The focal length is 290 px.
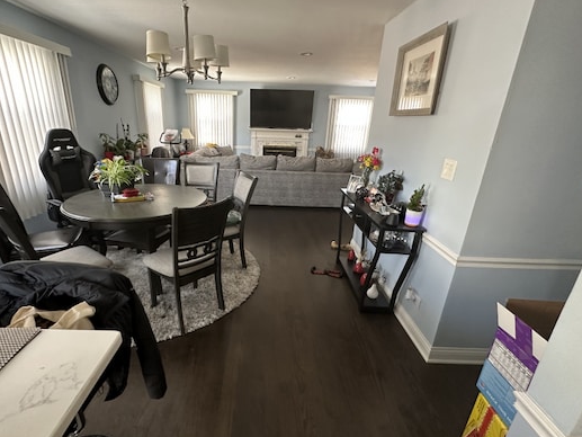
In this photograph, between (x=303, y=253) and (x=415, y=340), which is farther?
(x=303, y=253)

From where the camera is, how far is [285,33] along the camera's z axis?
3228 millimetres

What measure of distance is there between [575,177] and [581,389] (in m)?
1.28

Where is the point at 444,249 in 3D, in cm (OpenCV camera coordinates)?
(90, 19, 181)

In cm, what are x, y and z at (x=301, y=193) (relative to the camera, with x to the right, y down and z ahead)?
(14, -41, 480)

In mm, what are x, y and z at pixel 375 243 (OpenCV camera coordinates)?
(592, 185, 2126)

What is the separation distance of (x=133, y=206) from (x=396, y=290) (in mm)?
2123

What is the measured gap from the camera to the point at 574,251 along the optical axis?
1.73 m

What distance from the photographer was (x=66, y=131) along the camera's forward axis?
2685 millimetres

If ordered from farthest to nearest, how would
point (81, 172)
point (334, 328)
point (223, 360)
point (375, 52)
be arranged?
point (375, 52) → point (81, 172) → point (334, 328) → point (223, 360)

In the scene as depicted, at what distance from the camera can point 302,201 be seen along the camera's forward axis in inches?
192

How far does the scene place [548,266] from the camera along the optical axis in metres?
1.75

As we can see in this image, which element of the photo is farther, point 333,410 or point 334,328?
point 334,328

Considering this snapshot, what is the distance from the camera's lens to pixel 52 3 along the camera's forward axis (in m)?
2.47

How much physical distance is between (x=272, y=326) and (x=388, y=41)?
2706 millimetres

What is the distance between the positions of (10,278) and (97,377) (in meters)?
0.63

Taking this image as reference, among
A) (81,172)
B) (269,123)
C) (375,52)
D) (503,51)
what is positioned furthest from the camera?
(269,123)

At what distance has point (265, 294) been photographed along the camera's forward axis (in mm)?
2462

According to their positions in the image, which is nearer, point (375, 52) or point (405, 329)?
point (405, 329)

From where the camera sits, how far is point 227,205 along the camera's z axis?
186cm

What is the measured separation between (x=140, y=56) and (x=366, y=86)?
5.35 meters

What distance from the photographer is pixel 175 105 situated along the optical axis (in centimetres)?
743

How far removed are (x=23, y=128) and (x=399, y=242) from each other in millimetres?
3549
